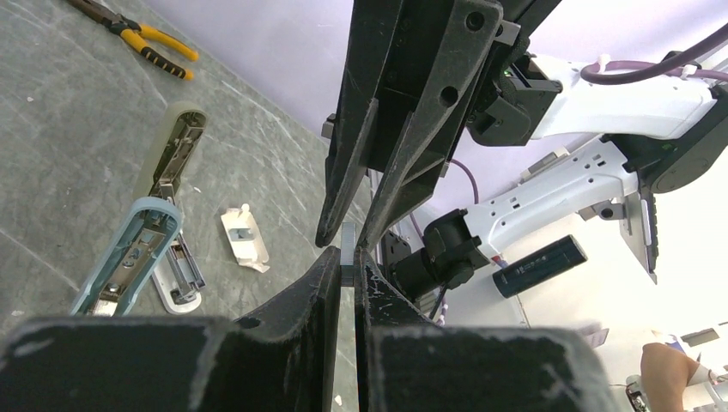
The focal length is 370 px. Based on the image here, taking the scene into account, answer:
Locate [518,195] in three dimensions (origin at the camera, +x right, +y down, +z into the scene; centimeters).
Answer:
(19.7, -1.7, 46.8)

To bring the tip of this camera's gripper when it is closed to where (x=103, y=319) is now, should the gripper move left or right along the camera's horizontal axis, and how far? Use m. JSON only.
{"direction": "left", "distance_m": 0.019}

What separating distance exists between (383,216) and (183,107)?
0.200 metres

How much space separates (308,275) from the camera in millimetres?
110

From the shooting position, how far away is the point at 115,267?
0.224 metres

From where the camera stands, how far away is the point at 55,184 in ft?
0.955

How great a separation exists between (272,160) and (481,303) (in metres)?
0.530

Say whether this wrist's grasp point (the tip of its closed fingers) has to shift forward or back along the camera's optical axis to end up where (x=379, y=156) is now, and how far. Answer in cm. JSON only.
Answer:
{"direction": "forward", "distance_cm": 5.1}

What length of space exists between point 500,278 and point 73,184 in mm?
858

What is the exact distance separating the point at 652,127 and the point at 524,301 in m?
0.766

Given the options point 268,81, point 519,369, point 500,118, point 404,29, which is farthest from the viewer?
point 268,81

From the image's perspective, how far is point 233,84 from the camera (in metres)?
0.560

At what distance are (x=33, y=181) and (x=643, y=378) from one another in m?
1.234

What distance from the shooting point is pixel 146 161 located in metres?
0.298

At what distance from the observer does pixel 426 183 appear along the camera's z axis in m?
0.207

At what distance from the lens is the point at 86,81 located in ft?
1.205

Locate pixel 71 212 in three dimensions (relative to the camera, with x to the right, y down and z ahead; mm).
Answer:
(-230, 3, 289)

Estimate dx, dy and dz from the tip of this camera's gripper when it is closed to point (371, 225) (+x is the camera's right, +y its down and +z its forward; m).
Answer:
(0.010, -0.010, 0.007)

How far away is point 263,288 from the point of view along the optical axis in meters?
0.386

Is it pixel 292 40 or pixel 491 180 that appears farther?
pixel 491 180

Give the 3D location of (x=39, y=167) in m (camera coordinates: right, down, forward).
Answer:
(-0.256, -0.032, 0.290)

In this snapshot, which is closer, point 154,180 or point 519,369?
point 519,369

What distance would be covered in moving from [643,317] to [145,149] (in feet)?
7.527

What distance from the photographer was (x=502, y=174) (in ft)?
2.666

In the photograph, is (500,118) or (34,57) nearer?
(500,118)

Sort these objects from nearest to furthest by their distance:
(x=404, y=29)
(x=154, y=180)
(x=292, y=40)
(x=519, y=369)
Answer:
(x=519, y=369), (x=404, y=29), (x=154, y=180), (x=292, y=40)

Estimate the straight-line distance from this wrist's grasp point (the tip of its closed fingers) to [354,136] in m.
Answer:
0.050
